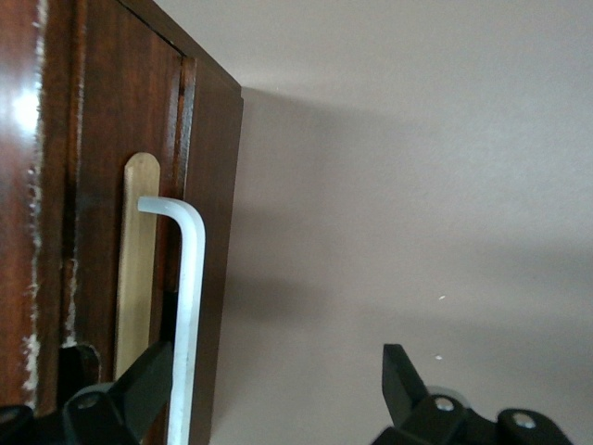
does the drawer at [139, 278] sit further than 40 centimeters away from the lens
Nope.
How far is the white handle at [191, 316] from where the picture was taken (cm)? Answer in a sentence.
In camera coordinates, the white handle at [191, 316] has a depth of 17.5 centimeters.
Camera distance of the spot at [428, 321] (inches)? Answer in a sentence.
From where the picture was taken, the spot at [428, 321] is about 12.4 inches away.
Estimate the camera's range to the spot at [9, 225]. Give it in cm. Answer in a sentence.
From where the picture was taken, the spot at [9, 225] is about 11.9 centimeters away.
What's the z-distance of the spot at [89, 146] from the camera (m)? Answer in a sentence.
The camera sees the spot at [89, 146] at a depth of 0.136 meters.
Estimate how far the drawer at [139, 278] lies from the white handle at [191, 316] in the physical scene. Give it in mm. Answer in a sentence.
The white handle at [191, 316] and the drawer at [139, 278] sit about 33 millimeters from each other.
